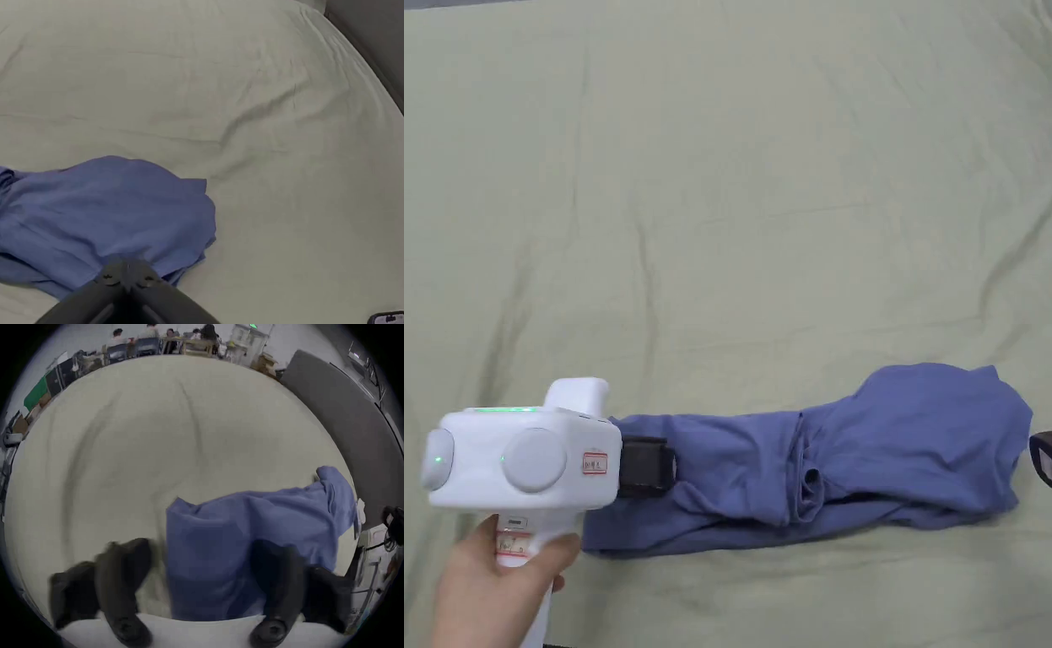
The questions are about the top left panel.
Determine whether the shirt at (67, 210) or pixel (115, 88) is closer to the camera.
That's the shirt at (67, 210).

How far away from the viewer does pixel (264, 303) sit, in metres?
0.260 m.

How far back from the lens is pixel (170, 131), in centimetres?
Somewhere near 37.8 cm.

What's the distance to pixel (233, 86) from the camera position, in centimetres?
Roughly 48.4 cm from the viewpoint.

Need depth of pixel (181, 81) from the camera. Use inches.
Looks like 18.2 in.

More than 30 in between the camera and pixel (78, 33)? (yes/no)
no

